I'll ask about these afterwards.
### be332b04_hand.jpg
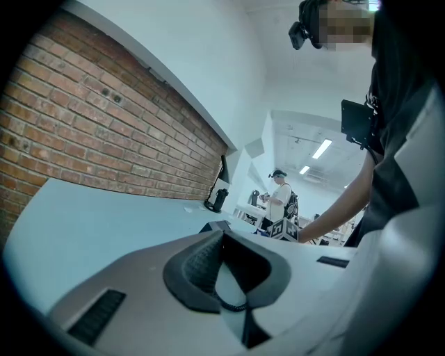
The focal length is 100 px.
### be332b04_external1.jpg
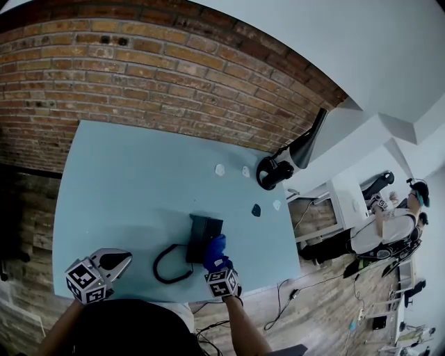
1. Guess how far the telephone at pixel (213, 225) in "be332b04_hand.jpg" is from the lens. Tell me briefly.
About 37 centimetres from the camera.
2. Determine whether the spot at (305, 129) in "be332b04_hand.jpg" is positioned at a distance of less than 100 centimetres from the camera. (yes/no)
no
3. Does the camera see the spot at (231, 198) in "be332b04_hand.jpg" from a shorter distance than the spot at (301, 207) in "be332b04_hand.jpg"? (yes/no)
yes
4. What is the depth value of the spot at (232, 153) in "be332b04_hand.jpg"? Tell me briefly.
I'd say 119 centimetres.
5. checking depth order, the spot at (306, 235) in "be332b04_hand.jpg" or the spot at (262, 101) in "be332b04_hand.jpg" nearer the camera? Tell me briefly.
It looks like the spot at (306, 235) in "be332b04_hand.jpg" is nearer.
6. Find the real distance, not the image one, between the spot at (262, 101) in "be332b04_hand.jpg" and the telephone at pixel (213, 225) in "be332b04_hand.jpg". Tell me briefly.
About 164 centimetres apart.
